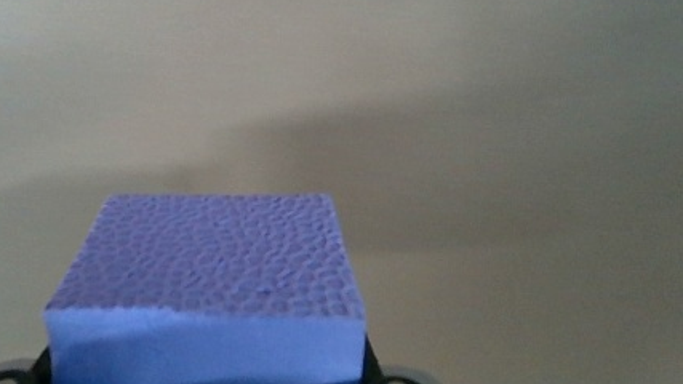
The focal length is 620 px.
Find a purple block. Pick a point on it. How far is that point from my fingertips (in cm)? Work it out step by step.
Where the fingertips would meet: at (217, 348), depth ≈ 16.4 cm
Purple block: at (207, 314), depth ≈ 10.9 cm
Ahead = object depth − fingertip depth = 10.9 − 16.4 = -5.5 cm
Right of the fingertips ≈ 0.2 cm
Down from the fingertips ≈ -2.7 cm
Distance = √(ahead² + right² + down²) = √((-5.5)² + 0.2² + (-2.7)²) = 6.1 cm
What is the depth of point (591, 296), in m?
0.266
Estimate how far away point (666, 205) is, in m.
0.255
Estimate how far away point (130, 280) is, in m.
0.119
